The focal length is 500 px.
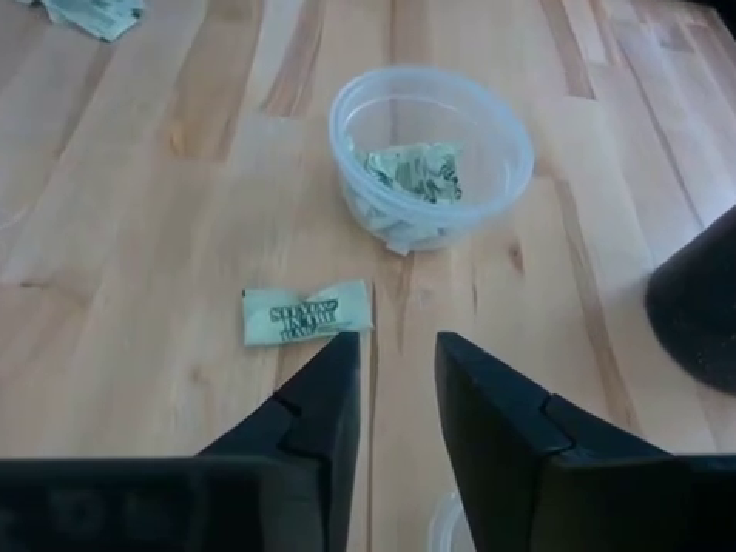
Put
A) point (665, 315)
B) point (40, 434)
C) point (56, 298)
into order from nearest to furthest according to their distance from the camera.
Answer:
point (40, 434) < point (56, 298) < point (665, 315)

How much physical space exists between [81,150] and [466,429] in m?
0.273

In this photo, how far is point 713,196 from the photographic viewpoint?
0.357 metres

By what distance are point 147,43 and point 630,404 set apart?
363 millimetres

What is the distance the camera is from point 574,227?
0.313 meters

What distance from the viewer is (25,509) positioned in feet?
0.117

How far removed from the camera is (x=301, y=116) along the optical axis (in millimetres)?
320

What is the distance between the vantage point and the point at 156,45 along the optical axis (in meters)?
0.330

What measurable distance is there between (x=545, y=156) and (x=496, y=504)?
12.26 inches

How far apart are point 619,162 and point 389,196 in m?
0.217

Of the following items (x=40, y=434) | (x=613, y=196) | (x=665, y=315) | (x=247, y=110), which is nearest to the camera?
(x=40, y=434)

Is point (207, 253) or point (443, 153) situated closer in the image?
point (207, 253)

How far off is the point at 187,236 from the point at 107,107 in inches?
4.22

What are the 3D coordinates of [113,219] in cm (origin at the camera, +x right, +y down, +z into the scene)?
(-12.9, -2.9, 25.2)

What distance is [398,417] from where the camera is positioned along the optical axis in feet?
0.742

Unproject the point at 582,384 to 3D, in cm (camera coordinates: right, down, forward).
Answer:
(10.8, 5.5, 25.4)

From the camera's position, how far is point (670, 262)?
28.6cm

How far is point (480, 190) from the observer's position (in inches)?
11.83

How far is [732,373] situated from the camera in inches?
10.00

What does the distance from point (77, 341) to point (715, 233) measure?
306mm

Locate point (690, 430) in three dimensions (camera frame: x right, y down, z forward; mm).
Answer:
(161, 77, 251)

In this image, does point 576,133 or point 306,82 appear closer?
point 306,82

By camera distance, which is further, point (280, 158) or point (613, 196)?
point (613, 196)
